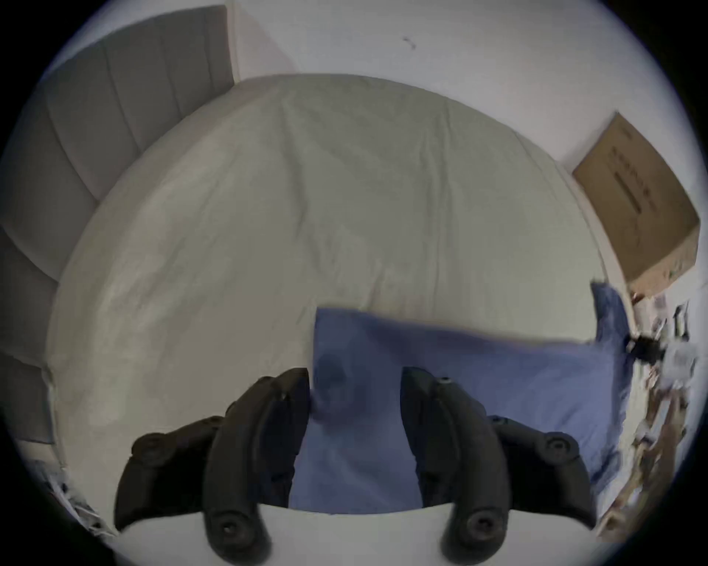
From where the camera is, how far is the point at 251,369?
4.69 inches

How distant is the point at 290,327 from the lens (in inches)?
5.28

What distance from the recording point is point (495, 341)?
0.149 metres

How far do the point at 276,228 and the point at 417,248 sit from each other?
121 mm

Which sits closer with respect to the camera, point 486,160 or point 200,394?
point 200,394

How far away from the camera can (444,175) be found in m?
0.229

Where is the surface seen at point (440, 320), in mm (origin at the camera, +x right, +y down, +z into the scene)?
(66, 28, 150)

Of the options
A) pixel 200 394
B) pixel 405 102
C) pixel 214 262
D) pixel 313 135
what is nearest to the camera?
pixel 200 394

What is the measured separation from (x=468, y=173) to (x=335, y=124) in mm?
209

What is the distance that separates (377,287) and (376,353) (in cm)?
4.8

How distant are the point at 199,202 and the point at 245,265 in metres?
0.108

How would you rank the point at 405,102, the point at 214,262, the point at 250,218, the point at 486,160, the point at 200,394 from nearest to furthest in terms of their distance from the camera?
the point at 200,394, the point at 214,262, the point at 250,218, the point at 486,160, the point at 405,102

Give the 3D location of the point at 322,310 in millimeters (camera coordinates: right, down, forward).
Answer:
(-22, 18, 141)

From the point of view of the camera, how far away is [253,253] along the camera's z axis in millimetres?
153

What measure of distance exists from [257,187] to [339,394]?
0.200 meters

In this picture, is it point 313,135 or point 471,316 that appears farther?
point 313,135

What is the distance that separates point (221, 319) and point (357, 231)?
12.7 centimetres

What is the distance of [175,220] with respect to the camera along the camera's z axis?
158mm

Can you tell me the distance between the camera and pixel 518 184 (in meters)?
0.271

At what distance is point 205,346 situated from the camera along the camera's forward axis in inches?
4.69

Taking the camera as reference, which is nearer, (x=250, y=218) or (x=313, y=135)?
(x=250, y=218)

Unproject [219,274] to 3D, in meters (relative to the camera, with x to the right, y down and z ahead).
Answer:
(-0.105, -0.008, 0.142)

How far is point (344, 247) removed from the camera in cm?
16.5
